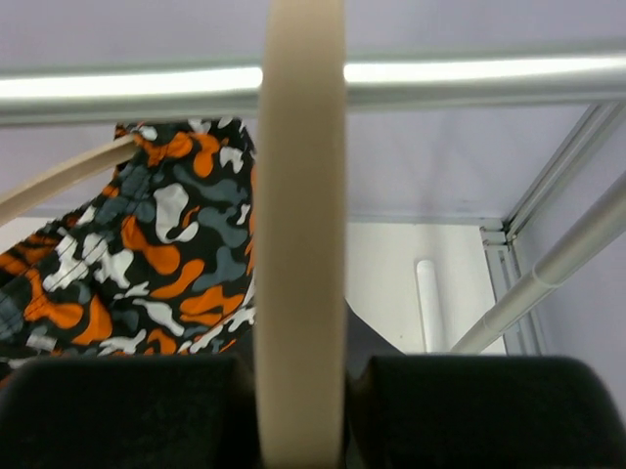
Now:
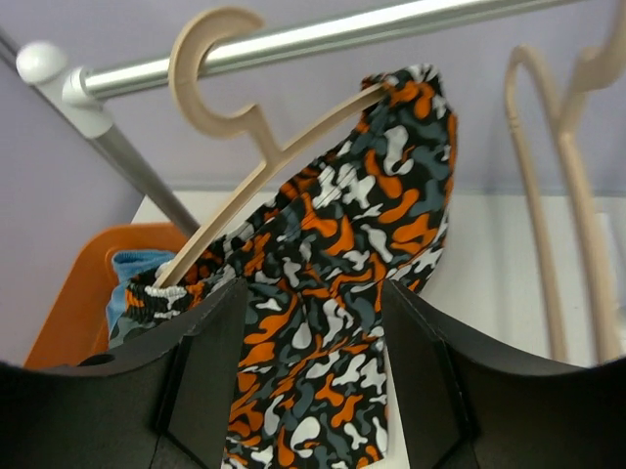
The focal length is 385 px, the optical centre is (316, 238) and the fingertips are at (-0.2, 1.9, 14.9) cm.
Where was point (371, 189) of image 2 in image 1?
[129, 265]
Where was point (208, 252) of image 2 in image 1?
out of view
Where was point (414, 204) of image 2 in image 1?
[198, 278]
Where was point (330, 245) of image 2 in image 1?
[74, 335]
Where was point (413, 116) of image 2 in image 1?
[191, 174]
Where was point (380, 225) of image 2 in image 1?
[159, 299]
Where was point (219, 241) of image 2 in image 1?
out of view
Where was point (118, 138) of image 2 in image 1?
out of view
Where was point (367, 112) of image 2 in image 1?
[118, 170]
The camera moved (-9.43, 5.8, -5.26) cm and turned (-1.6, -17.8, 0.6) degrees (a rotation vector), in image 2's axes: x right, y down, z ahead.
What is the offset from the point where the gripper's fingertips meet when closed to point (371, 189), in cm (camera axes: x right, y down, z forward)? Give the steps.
Same point in image 1: (129, 265)
Lens distortion: small
With the camera's turn undone = (129, 265) rotated by (1.6, 17.8, -0.6) degrees = (262, 253)
Shift in x = 262 - 371 = -109 px
Pixels from centre = 262 - 316 = -54 px
Depth = (focal length × move right - pixels from centre × move ahead) / shift = (385 × (-9.43) - (-54) × (-5.26)) / (-109) = (-3630.55 - 284.04) / (-109) = -3914.59 / (-109) = 35.9 cm
Right of the camera = (x - centre x) × depth / focal length = (371 - 316) × 35.9 / 385 = 5.1 cm
Down from the camera = (y - centre y) × depth / focal length = (189 - 238) × 35.9 / 385 = -4.6 cm
From the fingertips = (right, down, depth) - fingertips = (5.1, -4.6, 35.9) - (-0.2, 1.9, 14.9) = (5.3, -6.5, 21.0) cm
Between the fingers? no
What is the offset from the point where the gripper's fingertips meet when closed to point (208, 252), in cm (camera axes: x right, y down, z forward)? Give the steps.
Same point in image 1: out of view, so can't triangulate
Depth ≈ 32.2 cm
Right of the camera = (x - centre x) × depth / focal length = (208 - 316) × 32.2 / 385 = -9.0 cm
Down from the camera = (y - centre y) × depth / focal length = (252 - 238) × 32.2 / 385 = 1.2 cm
From the fingertips = (right, down, depth) - fingertips = (-9.0, 1.2, 32.2) - (-0.2, 1.9, 14.9) = (-8.8, -0.7, 17.3) cm
Between the fingers? no
